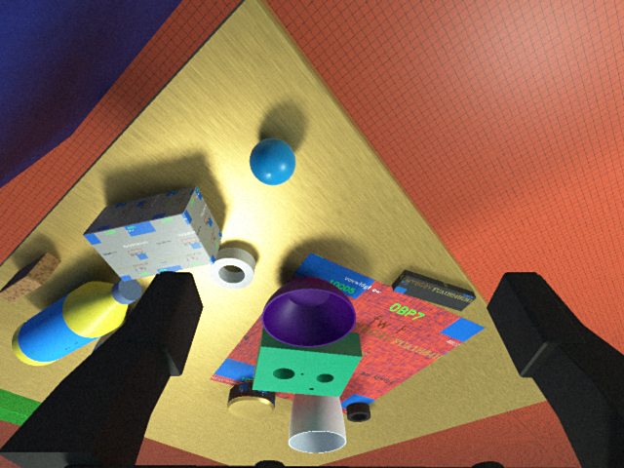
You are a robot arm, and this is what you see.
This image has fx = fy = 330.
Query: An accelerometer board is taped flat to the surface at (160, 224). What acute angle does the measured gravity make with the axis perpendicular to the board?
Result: 0 degrees.
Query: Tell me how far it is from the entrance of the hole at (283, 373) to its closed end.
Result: 15 mm.
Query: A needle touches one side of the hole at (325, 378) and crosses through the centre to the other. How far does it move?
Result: 28 mm.
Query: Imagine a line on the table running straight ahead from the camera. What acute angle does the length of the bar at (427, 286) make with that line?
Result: 65 degrees.
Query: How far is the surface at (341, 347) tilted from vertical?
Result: 0 degrees.
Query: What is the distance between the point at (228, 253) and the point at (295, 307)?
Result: 131 mm.
